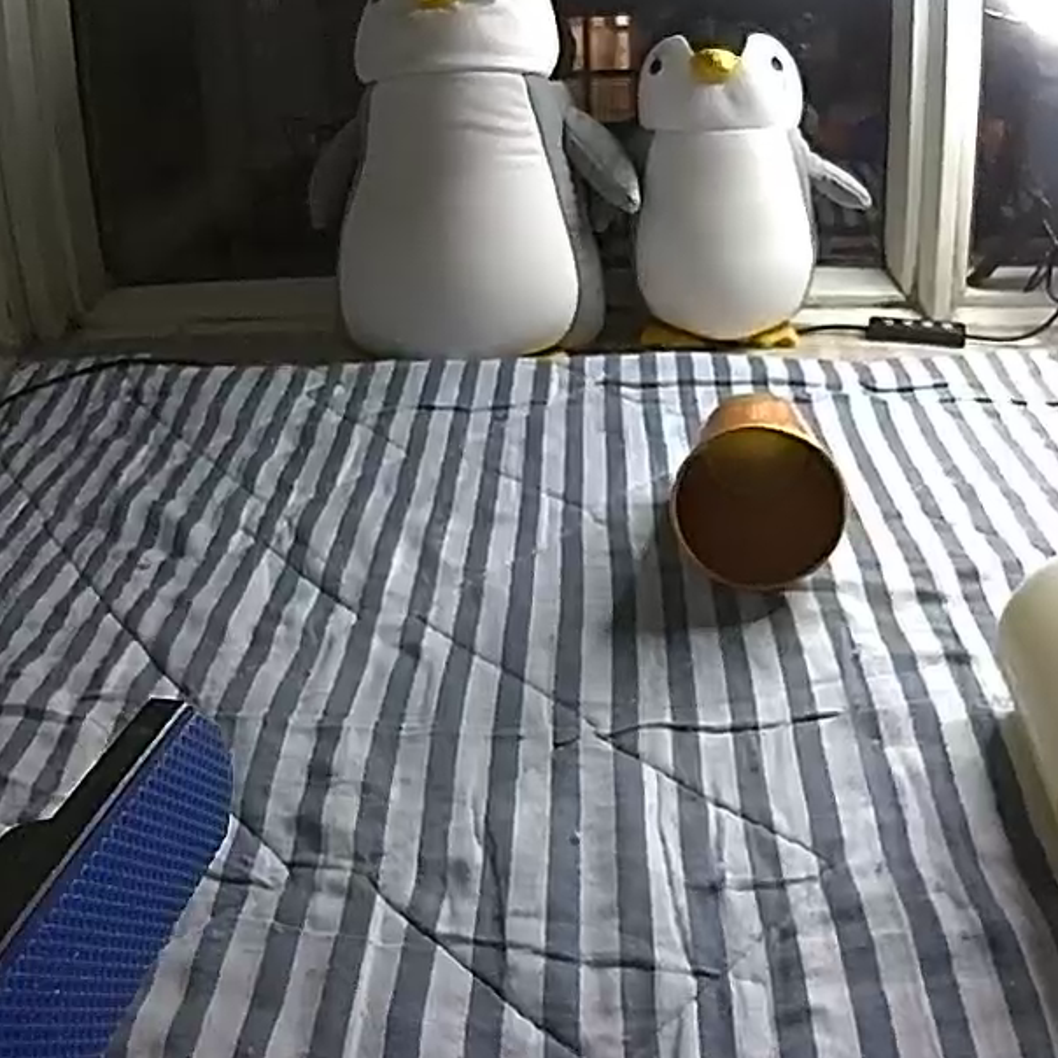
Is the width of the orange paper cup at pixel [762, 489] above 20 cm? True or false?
False
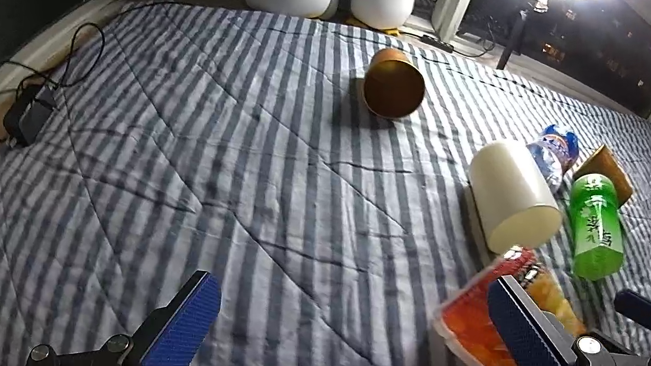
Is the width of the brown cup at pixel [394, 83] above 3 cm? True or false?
True
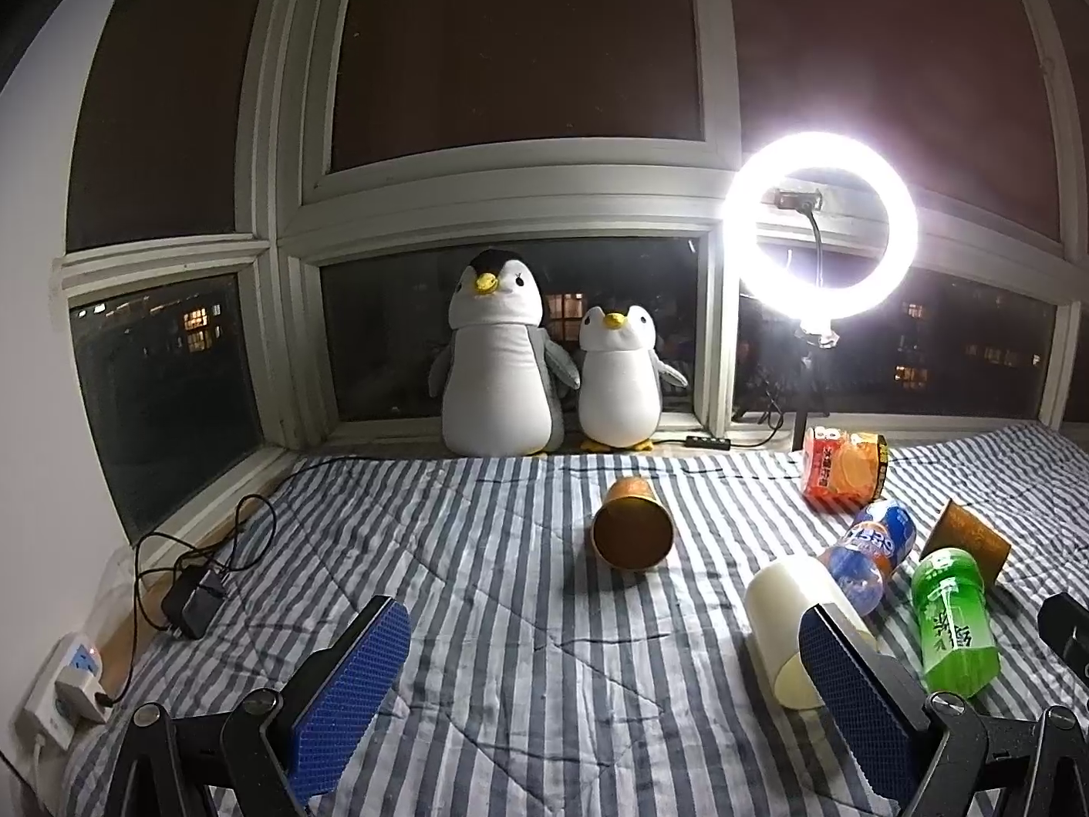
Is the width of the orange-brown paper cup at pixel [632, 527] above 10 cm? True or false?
False
